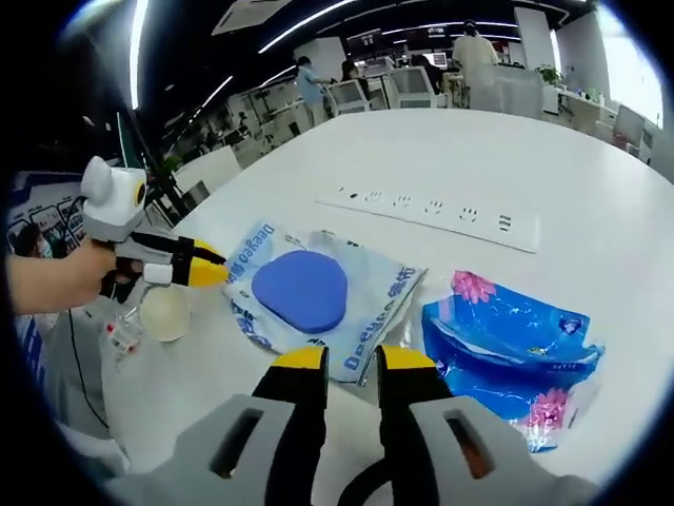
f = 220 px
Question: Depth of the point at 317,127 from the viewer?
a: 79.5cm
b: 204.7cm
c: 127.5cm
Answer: a

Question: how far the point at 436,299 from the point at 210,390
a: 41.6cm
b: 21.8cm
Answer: b

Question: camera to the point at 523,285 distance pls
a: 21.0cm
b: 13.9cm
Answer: b

